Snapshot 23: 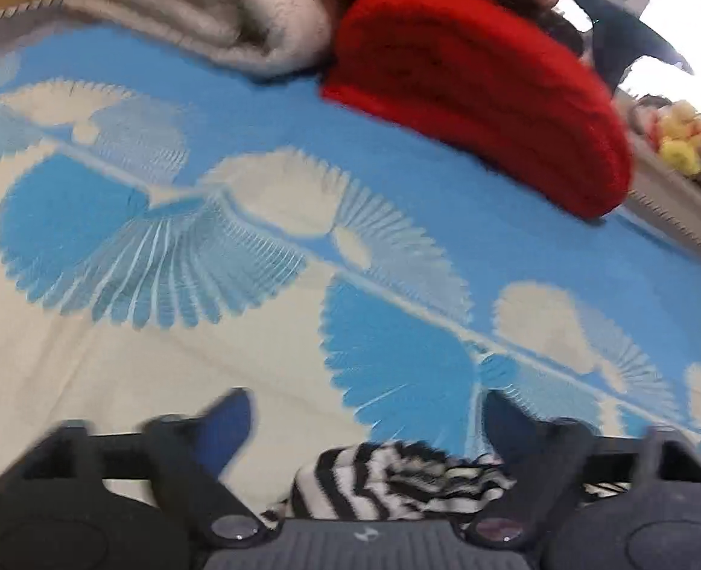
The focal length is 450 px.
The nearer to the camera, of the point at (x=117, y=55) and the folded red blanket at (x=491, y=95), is the point at (x=117, y=55).
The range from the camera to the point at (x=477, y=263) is 48.1 cm.
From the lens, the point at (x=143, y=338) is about 25.5 cm away.
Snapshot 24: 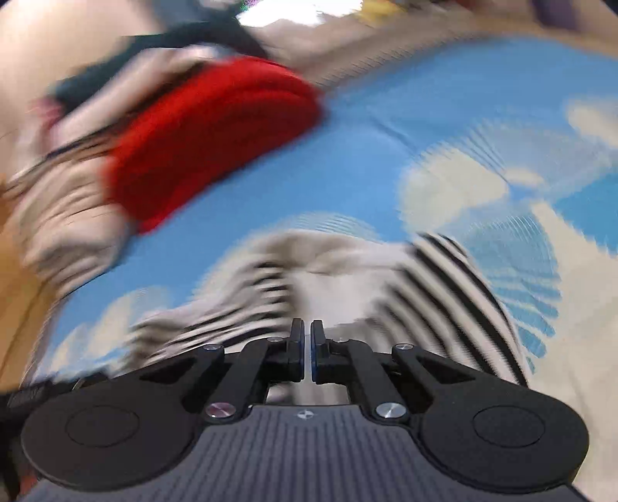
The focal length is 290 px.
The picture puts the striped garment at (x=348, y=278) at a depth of 25.9 cm.
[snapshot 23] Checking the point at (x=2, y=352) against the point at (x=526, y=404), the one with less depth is the point at (x=2, y=352).
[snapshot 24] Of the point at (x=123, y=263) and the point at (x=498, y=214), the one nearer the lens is the point at (x=498, y=214).
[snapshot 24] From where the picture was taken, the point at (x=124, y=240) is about 72.1 cm away.
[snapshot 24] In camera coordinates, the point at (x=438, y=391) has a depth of 6.1 cm.
